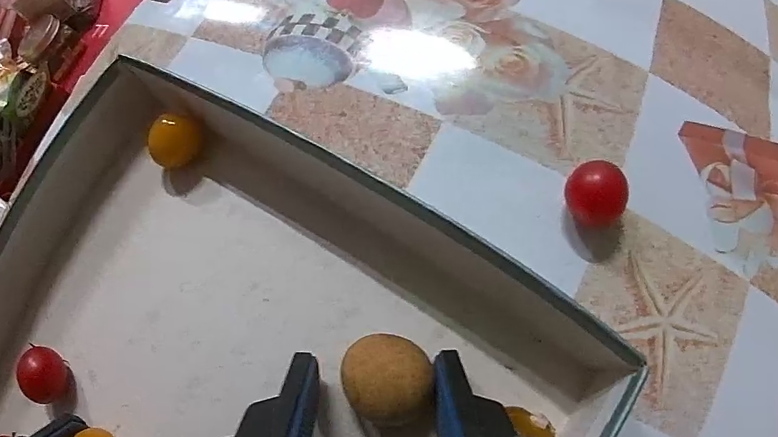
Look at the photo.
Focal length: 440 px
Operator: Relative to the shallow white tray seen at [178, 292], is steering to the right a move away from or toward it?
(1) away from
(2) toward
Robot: 1
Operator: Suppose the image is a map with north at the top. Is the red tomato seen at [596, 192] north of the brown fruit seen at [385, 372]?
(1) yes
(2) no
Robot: 1
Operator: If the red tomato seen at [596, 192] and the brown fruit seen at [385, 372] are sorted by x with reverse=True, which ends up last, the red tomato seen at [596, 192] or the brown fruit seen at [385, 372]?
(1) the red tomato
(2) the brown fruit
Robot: 2
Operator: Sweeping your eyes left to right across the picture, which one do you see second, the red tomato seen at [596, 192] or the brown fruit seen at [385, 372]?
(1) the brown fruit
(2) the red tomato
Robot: 2
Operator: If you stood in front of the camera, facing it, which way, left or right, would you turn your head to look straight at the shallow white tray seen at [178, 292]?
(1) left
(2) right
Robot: 2
